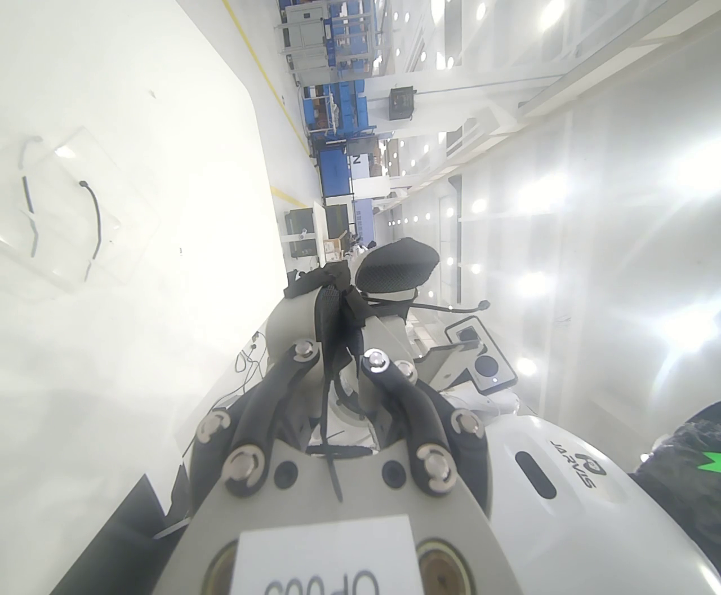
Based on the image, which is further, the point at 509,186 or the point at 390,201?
the point at 390,201

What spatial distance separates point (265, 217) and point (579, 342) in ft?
16.481

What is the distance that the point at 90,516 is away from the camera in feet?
0.699

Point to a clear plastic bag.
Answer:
(57, 214)

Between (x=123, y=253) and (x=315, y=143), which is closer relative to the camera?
(x=123, y=253)

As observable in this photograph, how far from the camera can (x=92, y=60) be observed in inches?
10.19

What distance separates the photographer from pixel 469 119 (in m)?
4.939

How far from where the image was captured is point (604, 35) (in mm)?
3127

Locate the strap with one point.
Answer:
(324,418)

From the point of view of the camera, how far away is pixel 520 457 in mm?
401

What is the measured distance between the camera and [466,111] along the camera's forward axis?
457.3cm

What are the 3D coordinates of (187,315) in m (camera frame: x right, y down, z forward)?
(-0.227, 0.029, 0.358)

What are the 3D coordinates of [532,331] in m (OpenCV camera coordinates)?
(3.338, 0.634, 4.518)

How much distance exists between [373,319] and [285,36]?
617.8 centimetres

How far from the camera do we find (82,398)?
8.52 inches

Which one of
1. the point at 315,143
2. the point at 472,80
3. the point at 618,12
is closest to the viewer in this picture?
the point at 618,12

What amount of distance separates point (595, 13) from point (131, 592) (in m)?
6.121

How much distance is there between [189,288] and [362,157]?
675.8 centimetres

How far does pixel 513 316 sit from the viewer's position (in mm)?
4837
